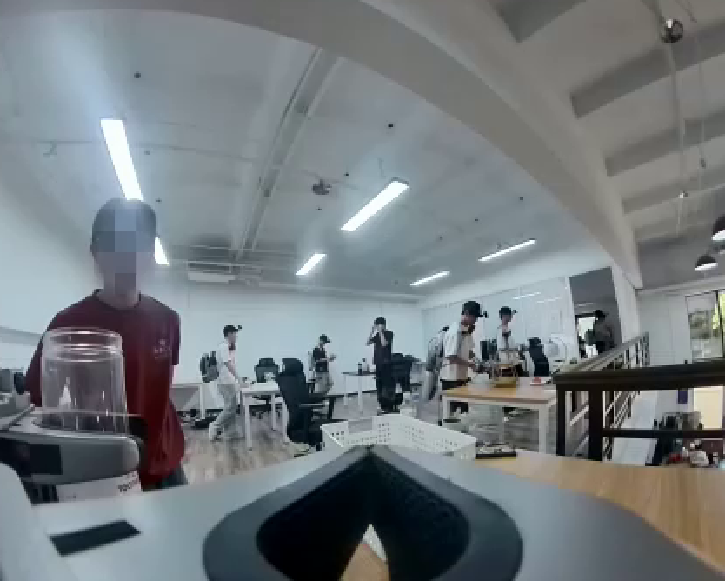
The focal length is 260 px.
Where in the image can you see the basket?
(409, 434)

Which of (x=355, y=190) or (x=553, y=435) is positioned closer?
(x=553, y=435)

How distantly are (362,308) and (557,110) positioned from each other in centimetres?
522.6

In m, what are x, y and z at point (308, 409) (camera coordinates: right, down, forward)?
(-0.495, 1.073, 2.209)

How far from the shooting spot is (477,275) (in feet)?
19.393

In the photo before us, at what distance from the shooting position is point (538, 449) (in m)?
2.066

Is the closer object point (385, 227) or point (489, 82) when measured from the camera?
point (489, 82)

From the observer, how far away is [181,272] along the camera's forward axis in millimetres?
5012

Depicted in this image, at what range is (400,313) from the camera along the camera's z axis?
259.18 inches

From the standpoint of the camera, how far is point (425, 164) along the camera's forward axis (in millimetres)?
3372

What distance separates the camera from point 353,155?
125.23 inches

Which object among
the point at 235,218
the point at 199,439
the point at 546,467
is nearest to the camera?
the point at 546,467

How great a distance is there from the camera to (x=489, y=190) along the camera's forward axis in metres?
3.861

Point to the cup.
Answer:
(84, 374)

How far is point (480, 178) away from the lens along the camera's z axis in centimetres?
360.7

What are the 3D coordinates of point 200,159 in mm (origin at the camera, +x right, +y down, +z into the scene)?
(-1914, -1592, 2738)

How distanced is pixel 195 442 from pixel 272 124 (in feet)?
13.208

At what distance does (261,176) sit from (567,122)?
3.800 m

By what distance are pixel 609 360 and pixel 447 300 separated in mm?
4974
